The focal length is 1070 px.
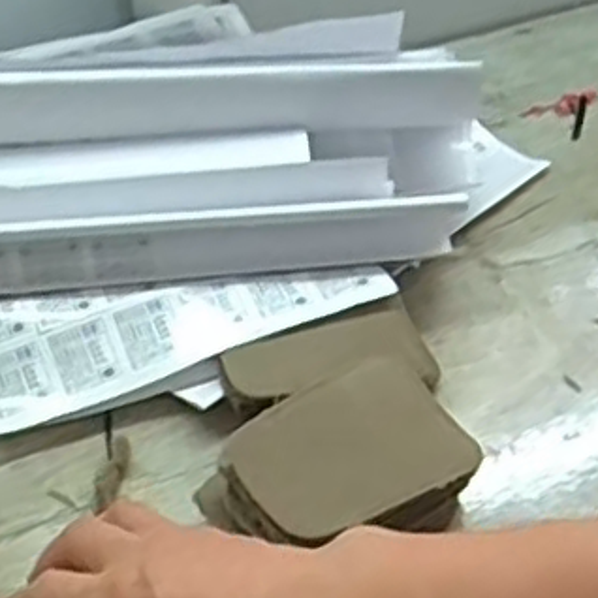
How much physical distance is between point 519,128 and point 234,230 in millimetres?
262

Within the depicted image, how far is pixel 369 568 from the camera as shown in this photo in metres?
0.376

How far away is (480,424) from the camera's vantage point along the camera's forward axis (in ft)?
2.054

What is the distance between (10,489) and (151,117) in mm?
249

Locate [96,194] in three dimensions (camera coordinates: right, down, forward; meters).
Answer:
(-0.128, -0.066, 0.678)

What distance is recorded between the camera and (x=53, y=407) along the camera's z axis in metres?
0.616

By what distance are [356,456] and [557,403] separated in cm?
15.8

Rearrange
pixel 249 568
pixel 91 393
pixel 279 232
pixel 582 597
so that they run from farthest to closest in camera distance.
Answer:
pixel 279 232 > pixel 91 393 > pixel 249 568 > pixel 582 597

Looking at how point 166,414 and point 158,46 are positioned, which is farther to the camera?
point 158,46

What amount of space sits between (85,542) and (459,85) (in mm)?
383

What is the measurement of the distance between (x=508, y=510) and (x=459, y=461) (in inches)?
2.33

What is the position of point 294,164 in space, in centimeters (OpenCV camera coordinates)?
(-0.3, -8.3, 67.0)

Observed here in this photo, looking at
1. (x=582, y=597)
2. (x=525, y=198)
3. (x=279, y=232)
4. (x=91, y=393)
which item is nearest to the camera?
(x=582, y=597)

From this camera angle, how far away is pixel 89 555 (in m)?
0.435

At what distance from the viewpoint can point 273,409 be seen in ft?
1.835

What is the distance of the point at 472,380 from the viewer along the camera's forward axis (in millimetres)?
651

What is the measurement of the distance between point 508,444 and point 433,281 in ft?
0.459

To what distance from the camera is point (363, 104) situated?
0.690 m

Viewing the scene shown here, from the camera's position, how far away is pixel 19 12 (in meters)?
0.846

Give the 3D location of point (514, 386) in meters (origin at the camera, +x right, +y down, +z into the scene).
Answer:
(0.131, 0.054, 0.652)

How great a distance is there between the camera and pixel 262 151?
674mm

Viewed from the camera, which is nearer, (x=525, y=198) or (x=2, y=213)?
(x=2, y=213)

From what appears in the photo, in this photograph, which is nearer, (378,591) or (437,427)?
(378,591)
